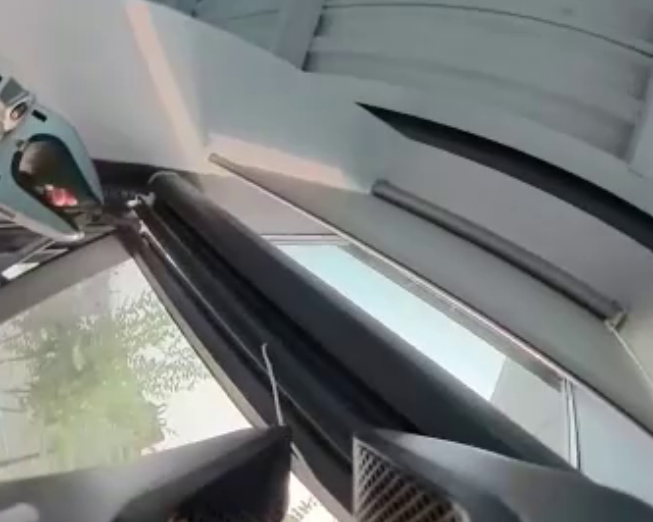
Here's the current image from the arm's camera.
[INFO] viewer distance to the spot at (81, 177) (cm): 23.1
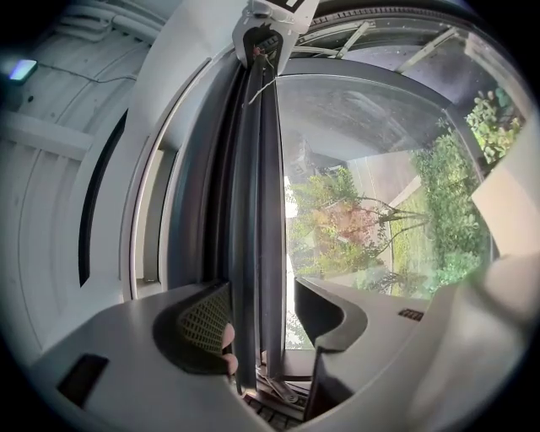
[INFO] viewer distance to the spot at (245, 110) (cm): 12.0
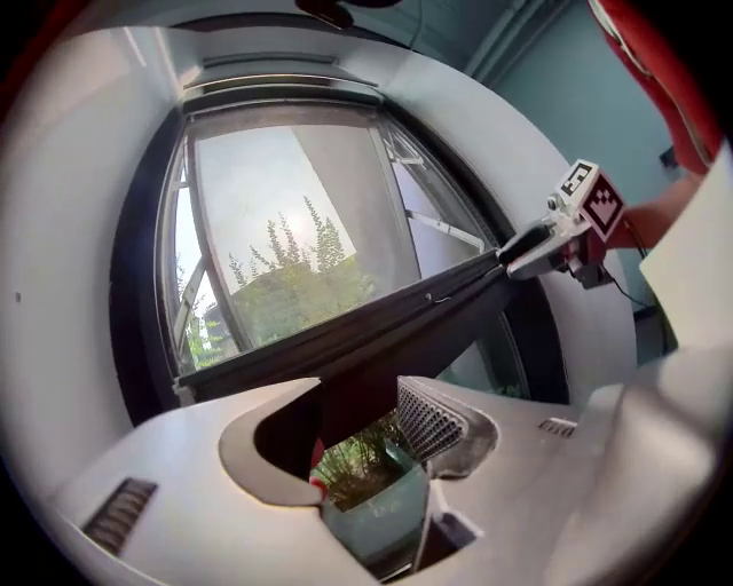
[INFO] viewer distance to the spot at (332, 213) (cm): 55.3
